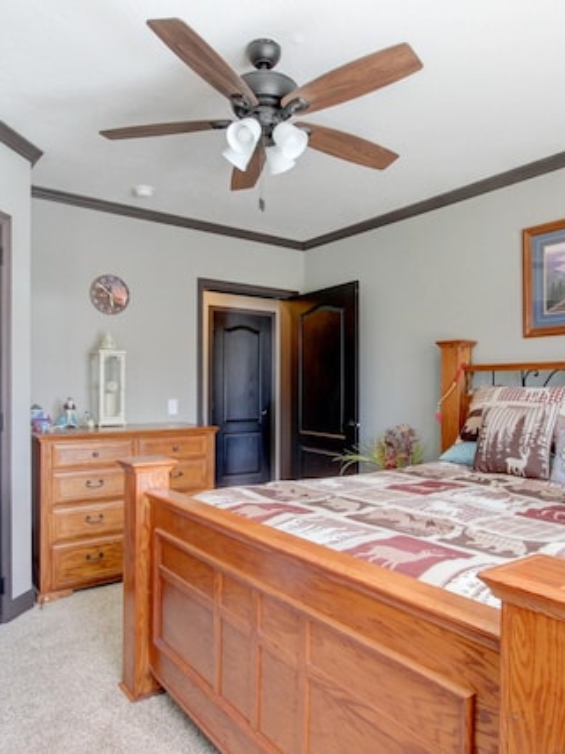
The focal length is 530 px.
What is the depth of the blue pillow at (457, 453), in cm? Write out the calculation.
Endpoints: (438, 458), (474, 458)
Actual size ≈ 19.8 cm
Apparent size = 474 - 438 = 36 px
Depth = focal length * actual size / apparent size = 530 * 19.8 / 36 = 291.5 cm
